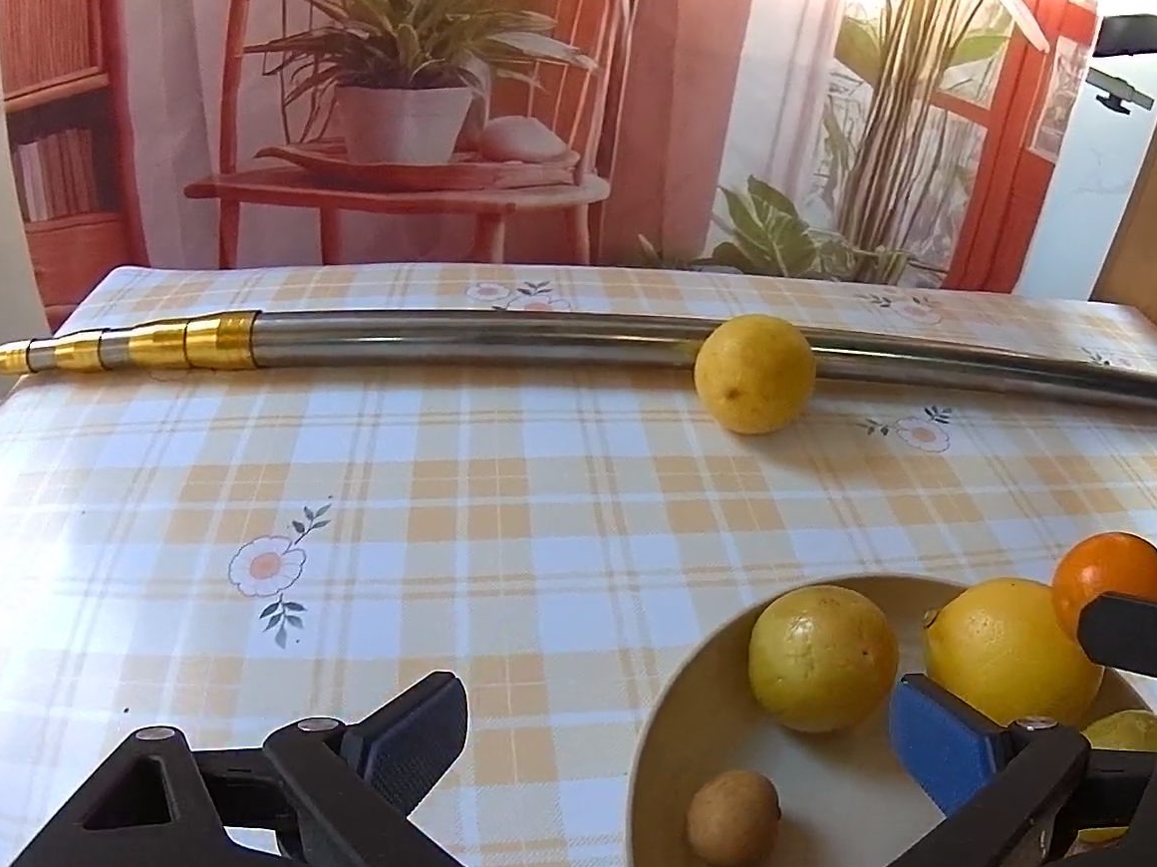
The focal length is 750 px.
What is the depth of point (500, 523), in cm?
29.0
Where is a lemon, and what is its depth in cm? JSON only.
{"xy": [1001, 649], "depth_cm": 21.4}
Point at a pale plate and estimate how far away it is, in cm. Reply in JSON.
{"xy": [851, 810], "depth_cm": 21.4}
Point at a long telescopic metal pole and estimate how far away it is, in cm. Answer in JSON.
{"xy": [248, 338], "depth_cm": 32.4}
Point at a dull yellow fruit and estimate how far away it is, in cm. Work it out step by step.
Position in the image: (751, 365)
Endpoints: (706, 406), (805, 339)
Size in the image = √((805 - 706)² + (406 - 339)²) = 120 px
Actual size ≈ 5.6 cm
Depth = focal length · actual size / size in the image = 750 · 5.6 / 120 = 35.0 cm
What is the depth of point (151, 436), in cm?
29.2
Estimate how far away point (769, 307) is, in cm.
47.4
